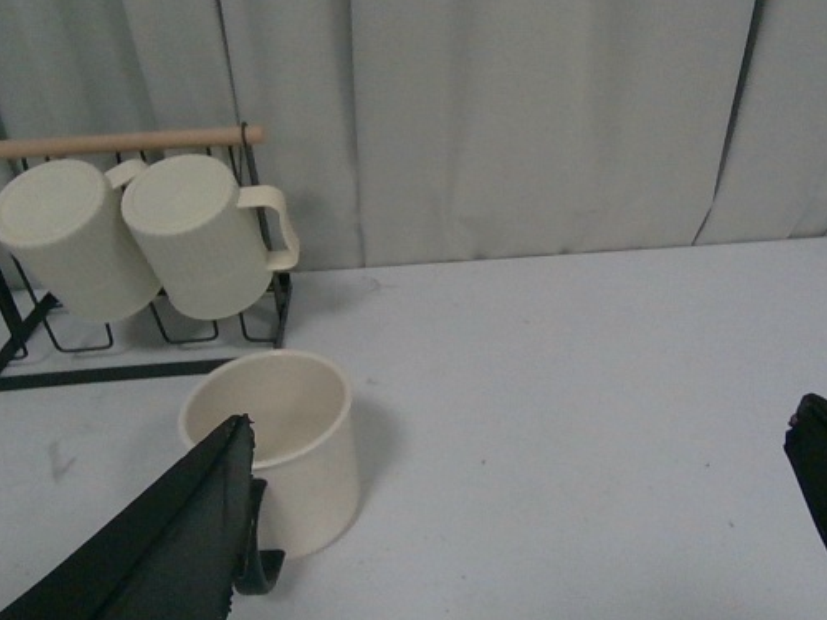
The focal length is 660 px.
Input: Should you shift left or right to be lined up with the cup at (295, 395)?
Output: That's left.
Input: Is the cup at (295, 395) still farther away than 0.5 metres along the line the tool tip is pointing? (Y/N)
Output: N
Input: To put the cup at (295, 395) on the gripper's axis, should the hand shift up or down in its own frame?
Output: The gripper should go down.
